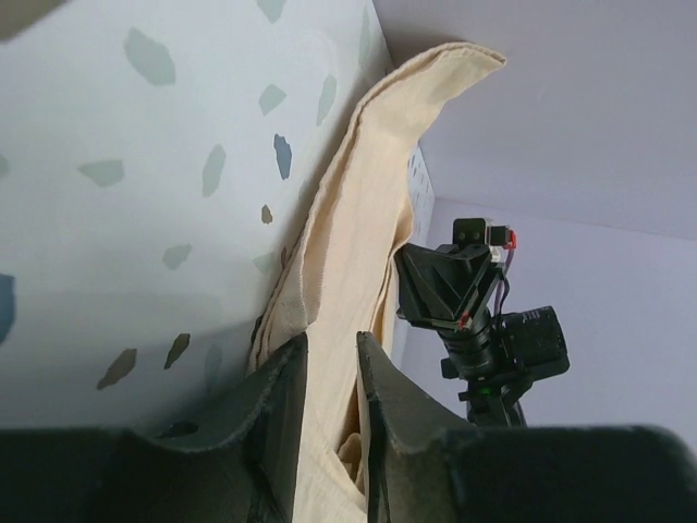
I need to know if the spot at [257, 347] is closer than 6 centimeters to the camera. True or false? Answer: False.
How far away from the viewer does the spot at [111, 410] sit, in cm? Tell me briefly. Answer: From the lens, the spot at [111, 410] is about 7 centimeters away.
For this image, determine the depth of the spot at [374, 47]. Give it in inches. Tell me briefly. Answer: The estimated depth of the spot at [374, 47] from the camera is 7 inches.
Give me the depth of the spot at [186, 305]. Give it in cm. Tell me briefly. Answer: The spot at [186, 305] sits 9 centimeters from the camera.
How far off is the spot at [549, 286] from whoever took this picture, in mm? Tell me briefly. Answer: Looking through the camera, the spot at [549, 286] is about 815 millimeters away.
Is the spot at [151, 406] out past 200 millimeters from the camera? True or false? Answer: False.
